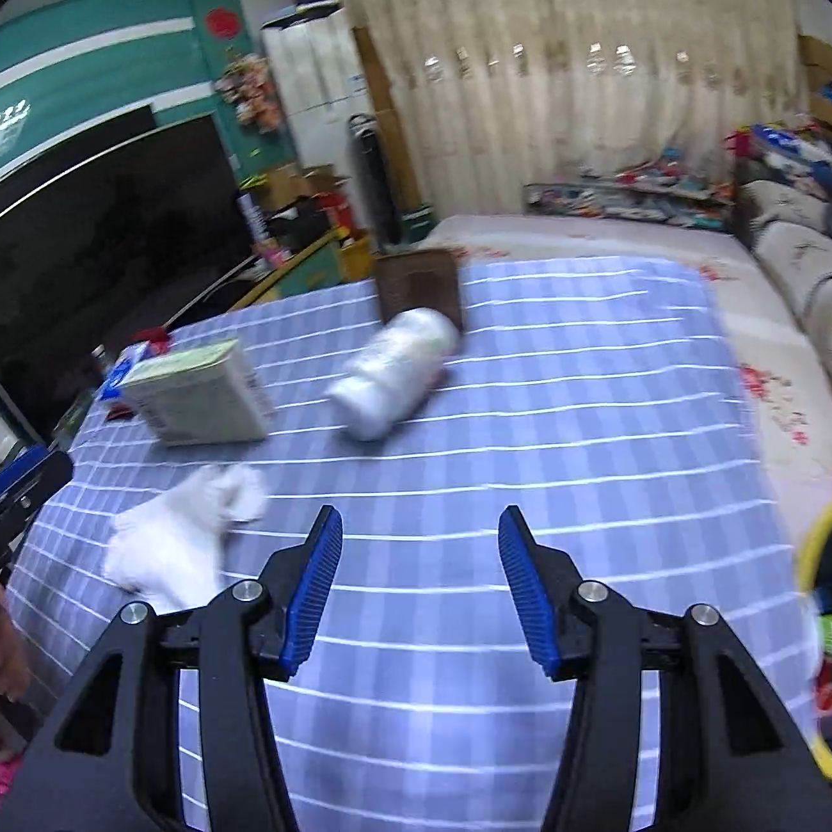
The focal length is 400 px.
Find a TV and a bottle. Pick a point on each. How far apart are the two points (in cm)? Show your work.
TV: at (100, 278), depth ≈ 106.5 cm
Bottle: at (399, 365), depth ≈ 22.7 cm
Difference in the image plane ≈ 130.5 cm
Depth difference = 106.5 − 22.7 = 83.8 cm
Straight-line distance = √(difference in the image plane² + depth difference²) = √(130.5² + 83.8²) = 155.1 cm
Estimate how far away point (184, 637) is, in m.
0.062
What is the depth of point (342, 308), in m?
0.339
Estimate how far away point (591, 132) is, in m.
1.817
